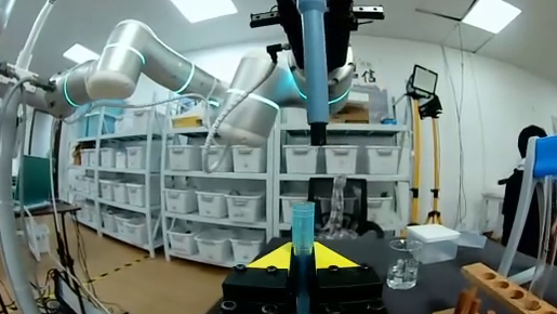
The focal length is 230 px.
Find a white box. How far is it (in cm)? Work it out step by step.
Location: (382, 157)
Edges: (382, 146), (382, 173)
Size in pixels = 173 - 146 = 27 px
True size ≈ 22.3 cm
Depth = focal length × true size / size in pixels = 230 × 22.3 / 27 = 190.0 cm
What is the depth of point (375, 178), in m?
1.789
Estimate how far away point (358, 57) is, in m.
2.388
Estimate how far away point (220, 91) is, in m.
0.661
